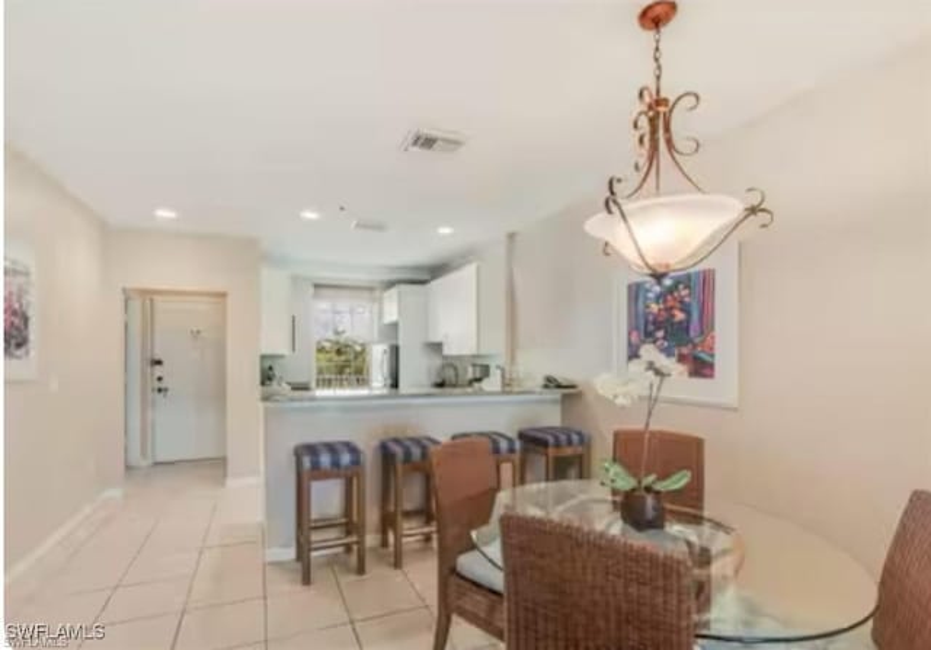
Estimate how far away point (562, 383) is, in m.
4.391
